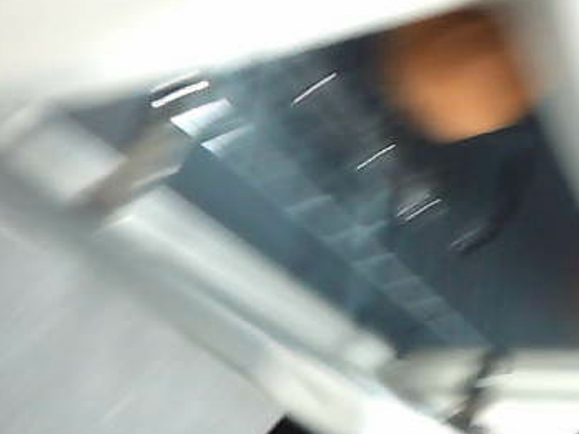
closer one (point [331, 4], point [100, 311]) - Point [331, 4]
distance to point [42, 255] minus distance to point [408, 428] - 13.9 centimetres
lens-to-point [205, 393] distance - 34.3 centimetres
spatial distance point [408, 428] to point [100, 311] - 18.6 centimetres
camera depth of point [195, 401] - 33.6 centimetres
